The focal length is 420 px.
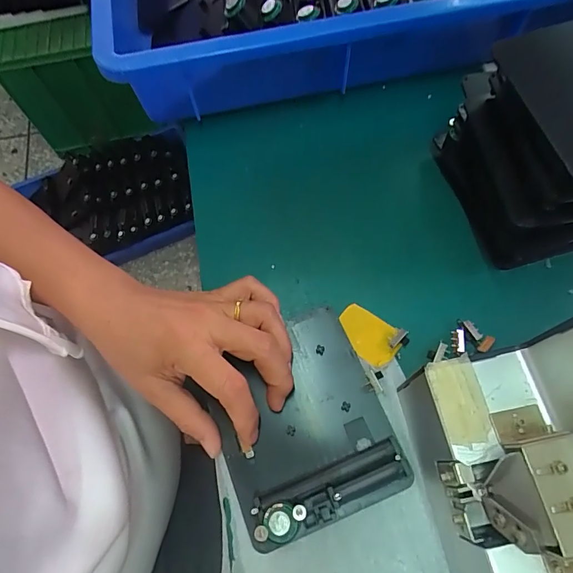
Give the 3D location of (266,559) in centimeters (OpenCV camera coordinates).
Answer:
(-1.3, 17.0, 25.8)

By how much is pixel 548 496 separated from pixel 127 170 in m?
1.239

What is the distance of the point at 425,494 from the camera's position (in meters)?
0.264

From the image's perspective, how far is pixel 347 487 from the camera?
25.8cm

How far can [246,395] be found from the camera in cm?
25.8

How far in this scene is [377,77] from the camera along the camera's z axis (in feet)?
1.239

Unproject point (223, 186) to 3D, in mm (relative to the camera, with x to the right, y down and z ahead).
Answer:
(-79, -126, 523)

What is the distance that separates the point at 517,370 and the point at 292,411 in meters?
0.144

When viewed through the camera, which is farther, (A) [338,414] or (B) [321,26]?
(B) [321,26]

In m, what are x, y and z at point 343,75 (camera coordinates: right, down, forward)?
(0.051, -0.189, 0.372)

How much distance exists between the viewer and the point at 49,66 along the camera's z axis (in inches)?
43.21

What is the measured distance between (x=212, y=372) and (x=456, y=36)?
336 millimetres

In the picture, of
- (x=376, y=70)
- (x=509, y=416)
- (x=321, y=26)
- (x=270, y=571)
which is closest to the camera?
(x=509, y=416)

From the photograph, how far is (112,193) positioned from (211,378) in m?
1.036

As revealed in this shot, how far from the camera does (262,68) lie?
1.105ft

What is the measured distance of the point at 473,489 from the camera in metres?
0.202

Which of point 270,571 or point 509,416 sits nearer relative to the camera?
point 509,416

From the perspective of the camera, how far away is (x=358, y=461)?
0.265 meters

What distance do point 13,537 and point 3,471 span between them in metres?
0.035

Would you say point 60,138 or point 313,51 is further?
point 60,138

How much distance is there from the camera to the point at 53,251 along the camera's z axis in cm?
31.0

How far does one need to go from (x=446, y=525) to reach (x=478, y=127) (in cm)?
27.5

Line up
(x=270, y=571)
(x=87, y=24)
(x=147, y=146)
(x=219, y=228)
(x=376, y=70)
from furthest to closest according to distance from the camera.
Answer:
1. (x=147, y=146)
2. (x=87, y=24)
3. (x=219, y=228)
4. (x=376, y=70)
5. (x=270, y=571)
